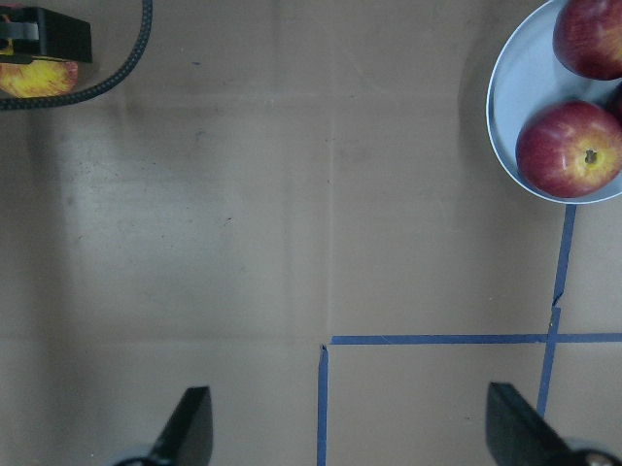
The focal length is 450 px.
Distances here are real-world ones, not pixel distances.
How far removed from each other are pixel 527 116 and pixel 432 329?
22.0cm

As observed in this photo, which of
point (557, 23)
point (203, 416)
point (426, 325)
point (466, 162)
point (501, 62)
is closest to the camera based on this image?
point (203, 416)

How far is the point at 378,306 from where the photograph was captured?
44.7 cm

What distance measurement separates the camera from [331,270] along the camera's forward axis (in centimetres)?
43.7

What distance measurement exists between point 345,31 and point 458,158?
0.150 m

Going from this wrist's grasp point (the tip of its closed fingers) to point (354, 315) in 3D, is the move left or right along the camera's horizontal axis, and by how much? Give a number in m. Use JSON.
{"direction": "right", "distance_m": 0.030}

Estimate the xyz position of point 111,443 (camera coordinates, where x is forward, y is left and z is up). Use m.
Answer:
(0.479, 0.214, -0.223)

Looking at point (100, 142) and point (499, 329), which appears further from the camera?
point (499, 329)

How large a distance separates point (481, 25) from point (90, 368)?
0.491m

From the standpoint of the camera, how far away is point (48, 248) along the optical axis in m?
0.426

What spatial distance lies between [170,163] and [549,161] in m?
0.320

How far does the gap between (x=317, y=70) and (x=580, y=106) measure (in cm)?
21.4

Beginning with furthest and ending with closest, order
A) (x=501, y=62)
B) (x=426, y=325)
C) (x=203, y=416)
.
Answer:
(x=426, y=325) > (x=501, y=62) > (x=203, y=416)

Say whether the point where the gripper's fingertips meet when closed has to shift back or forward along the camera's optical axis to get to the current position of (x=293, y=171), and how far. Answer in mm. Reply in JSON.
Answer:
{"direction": "forward", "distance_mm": 252}

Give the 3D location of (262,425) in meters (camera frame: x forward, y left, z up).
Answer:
(0.479, 0.052, -0.203)

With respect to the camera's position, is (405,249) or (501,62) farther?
(405,249)

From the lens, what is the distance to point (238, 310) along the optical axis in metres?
0.446

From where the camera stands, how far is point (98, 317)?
0.444 metres

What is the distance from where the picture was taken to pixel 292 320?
450 mm

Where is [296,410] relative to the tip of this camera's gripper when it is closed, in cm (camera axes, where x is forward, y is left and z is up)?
(31.5, 2.8, -12.8)

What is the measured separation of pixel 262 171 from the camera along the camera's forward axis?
1.352ft

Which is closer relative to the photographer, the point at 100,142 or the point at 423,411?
the point at 100,142

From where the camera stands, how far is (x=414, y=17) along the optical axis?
382 millimetres

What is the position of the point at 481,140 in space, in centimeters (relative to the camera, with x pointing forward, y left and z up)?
(40.9, -15.3, 8.6)

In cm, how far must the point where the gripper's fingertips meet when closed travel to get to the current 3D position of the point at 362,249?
27.7

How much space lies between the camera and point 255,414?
475 millimetres

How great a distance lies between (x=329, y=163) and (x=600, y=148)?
21.4 centimetres
